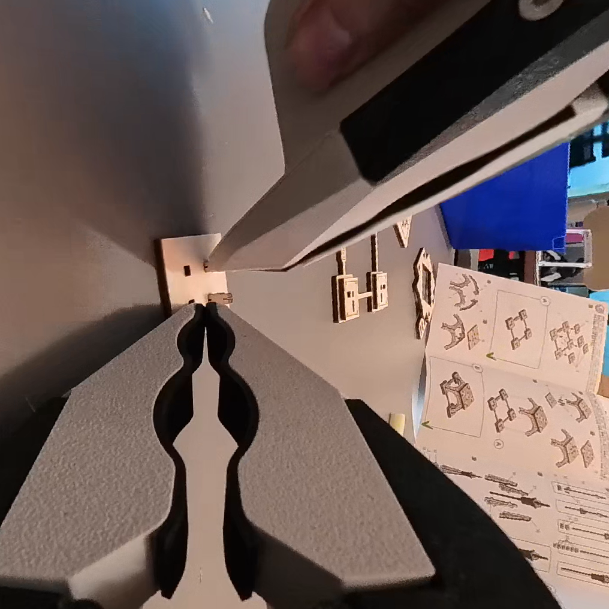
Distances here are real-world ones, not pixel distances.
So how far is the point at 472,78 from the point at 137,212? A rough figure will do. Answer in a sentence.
As the crow flies, the point at 472,78 to the point at 137,212 is 0.09 m.

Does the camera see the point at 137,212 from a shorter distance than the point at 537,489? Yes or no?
Yes

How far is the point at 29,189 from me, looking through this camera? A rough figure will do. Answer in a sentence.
The point at 29,189 has a depth from the camera of 0.10 m.

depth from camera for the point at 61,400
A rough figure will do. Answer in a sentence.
The distance from the camera to the point at 61,400 comes out to 0.08 m.

